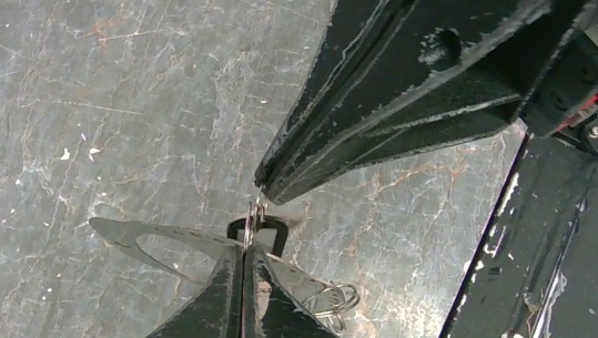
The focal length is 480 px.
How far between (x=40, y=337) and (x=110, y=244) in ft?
0.29

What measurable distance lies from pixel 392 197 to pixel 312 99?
1.004ft

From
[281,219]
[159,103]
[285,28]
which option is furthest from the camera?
[285,28]

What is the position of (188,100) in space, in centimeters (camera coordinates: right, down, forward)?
(-10.3, -6.3, 43.7)

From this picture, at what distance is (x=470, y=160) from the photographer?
0.45 meters

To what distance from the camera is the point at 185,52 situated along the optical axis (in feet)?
1.50

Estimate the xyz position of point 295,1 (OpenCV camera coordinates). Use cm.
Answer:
(-0.5, -16.7, 49.1)

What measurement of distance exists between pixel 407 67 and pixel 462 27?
0.051 feet

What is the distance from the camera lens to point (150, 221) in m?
0.39

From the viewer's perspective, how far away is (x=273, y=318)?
0.09 m

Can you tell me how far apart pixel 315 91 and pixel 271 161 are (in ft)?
0.10

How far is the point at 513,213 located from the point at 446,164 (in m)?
0.07

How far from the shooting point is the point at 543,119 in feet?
0.48

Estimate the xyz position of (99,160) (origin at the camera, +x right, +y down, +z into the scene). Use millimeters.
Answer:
(-176, -8, 407)

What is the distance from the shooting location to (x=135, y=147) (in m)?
0.41

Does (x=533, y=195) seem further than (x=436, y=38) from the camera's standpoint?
Yes

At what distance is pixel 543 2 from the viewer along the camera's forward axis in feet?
0.28

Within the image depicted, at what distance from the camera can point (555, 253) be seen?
42.3cm

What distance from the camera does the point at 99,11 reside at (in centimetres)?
46.2

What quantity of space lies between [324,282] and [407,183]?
11.6 centimetres

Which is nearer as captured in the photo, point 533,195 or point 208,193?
point 208,193

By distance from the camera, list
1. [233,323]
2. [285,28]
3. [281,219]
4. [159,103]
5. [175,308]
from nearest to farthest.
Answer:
[233,323]
[175,308]
[281,219]
[159,103]
[285,28]

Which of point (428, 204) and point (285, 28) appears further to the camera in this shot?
point (285, 28)
